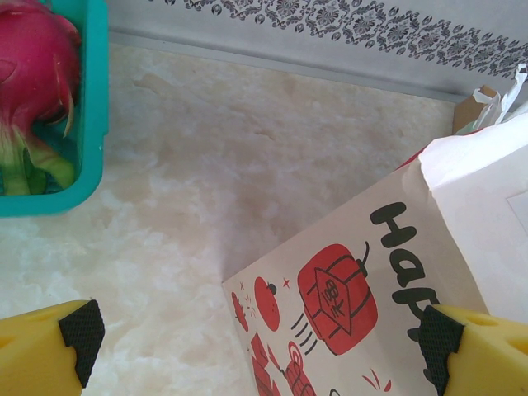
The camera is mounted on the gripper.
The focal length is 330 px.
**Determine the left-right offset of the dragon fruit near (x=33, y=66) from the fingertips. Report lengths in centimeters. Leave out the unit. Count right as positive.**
-19

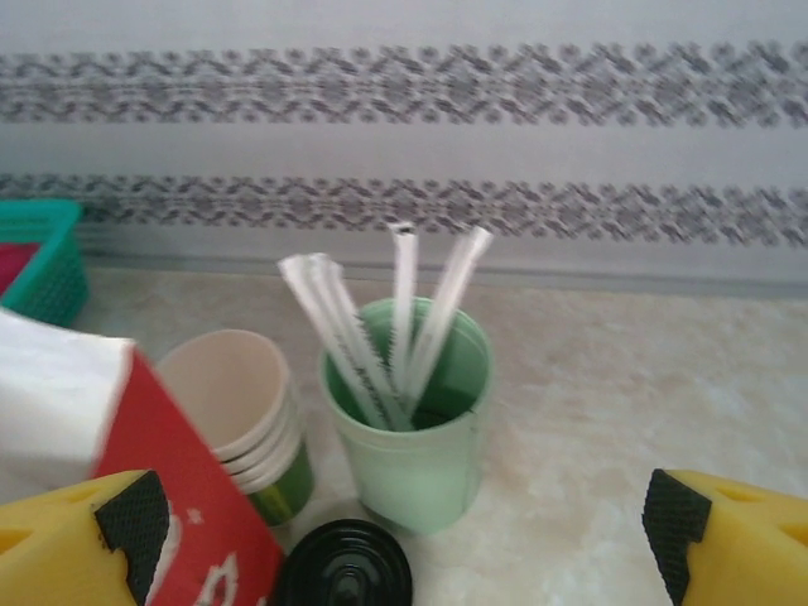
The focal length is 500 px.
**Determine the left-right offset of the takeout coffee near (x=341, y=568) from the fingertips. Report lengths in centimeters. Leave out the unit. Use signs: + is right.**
-4

